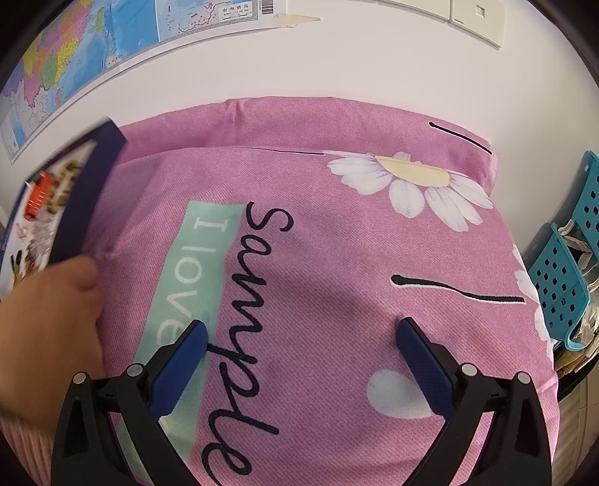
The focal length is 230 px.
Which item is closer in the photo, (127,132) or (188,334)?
(188,334)

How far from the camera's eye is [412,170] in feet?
0.653

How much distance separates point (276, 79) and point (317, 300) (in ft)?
0.837

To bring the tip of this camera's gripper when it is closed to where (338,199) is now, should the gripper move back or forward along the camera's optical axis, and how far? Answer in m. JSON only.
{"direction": "forward", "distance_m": 0.039}

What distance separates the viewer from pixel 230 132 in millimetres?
244

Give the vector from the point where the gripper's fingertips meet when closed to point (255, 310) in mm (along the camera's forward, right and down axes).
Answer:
(-11, -25, -9)

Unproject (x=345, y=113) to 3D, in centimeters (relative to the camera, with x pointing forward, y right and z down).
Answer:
(22.3, 5.2, -16.9)

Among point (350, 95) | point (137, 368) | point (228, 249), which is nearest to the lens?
point (137, 368)

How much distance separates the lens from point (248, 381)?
97 millimetres

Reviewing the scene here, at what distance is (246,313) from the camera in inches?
4.62

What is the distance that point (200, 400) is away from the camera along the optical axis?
3.52 inches

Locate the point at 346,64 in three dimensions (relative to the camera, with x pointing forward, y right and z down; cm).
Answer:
(18.8, 5.1, -22.3)

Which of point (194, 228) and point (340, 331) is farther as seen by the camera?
point (194, 228)

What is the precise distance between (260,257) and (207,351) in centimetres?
6.3

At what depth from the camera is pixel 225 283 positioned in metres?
0.127

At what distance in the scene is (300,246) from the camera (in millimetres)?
141

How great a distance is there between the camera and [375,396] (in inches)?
3.58

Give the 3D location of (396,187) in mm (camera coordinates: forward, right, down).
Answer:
(180, 83, -62)

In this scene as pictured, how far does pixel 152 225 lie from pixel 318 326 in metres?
0.149

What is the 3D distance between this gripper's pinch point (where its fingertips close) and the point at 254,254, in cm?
5.0

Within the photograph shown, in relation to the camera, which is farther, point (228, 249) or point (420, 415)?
point (228, 249)

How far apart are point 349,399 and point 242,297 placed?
0.255ft

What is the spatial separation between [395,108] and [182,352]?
1.021 feet

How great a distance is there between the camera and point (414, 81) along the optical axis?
0.619 feet

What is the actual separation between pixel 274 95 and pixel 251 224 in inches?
7.56

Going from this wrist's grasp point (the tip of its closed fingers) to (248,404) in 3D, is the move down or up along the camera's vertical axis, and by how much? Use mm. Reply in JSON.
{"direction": "down", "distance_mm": 32}

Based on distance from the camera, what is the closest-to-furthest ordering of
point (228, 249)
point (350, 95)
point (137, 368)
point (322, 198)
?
point (137, 368) → point (228, 249) → point (322, 198) → point (350, 95)
